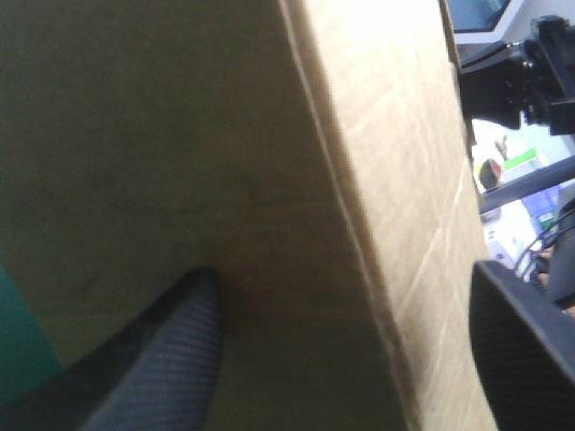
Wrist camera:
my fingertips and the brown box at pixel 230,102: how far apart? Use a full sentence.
The straight-line distance between the gripper tips and the brown box at pixel 230,102 is 5.2 cm.
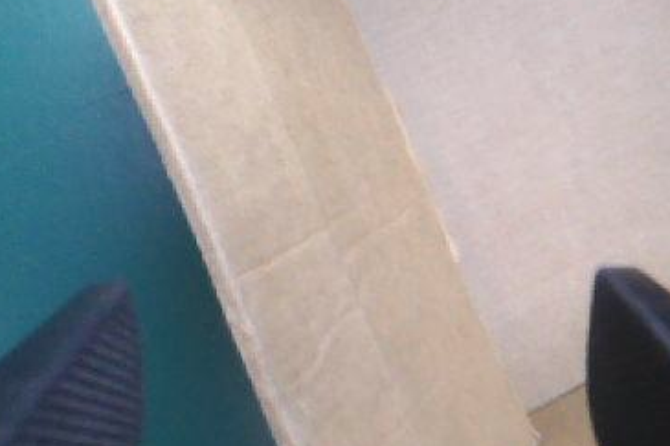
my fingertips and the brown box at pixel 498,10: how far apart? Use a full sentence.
The straight-line distance between the gripper tips and the brown box at pixel 498,10 is 20.8 cm.
